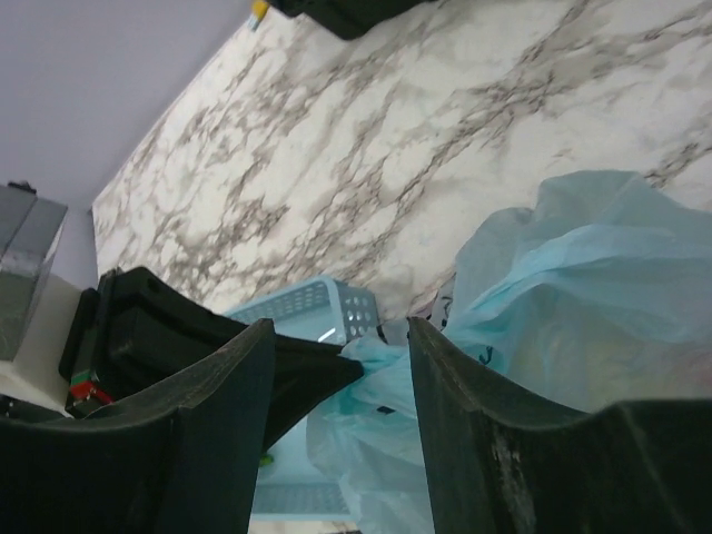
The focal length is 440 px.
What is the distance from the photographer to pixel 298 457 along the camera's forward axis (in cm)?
50.2

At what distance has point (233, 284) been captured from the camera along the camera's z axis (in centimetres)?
61.8

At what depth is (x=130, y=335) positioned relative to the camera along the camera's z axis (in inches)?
6.36

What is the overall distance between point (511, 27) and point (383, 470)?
0.395 m

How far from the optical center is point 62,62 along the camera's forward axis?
65.8 centimetres

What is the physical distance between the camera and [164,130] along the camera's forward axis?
0.788 m

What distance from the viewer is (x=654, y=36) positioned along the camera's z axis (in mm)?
331

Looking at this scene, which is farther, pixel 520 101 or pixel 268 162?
pixel 268 162

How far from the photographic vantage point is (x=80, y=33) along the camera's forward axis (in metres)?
0.627

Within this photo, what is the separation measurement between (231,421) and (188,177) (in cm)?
69.6

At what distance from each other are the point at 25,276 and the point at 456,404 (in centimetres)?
12.6

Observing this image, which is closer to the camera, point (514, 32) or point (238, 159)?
point (514, 32)

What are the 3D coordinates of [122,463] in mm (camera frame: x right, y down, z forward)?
(-29, 24, 53)

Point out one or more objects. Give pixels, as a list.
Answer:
- bag (579,300)

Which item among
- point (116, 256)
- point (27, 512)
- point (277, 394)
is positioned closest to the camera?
point (27, 512)

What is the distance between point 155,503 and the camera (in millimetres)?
63

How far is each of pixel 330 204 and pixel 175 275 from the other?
0.344m

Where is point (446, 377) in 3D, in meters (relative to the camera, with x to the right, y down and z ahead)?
(0.019, 0.023, 0.092)
